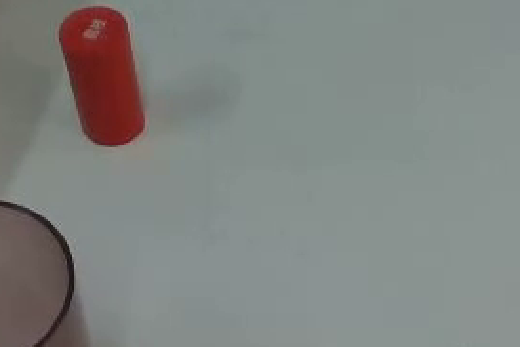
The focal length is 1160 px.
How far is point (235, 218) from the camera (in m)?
0.493
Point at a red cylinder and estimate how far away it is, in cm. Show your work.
Pixel: (96, 40)
Endpoints: (70, 84), (133, 68)
Size in the image = √((133 - 70)² + (84 - 68)²) = 65 px
Actual size ≈ 2.8 cm
Distance = focal length × actual size / size in the image = 1160 × 2.8 / 65 = 50.0 cm
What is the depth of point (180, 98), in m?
0.540
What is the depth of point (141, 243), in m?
0.485
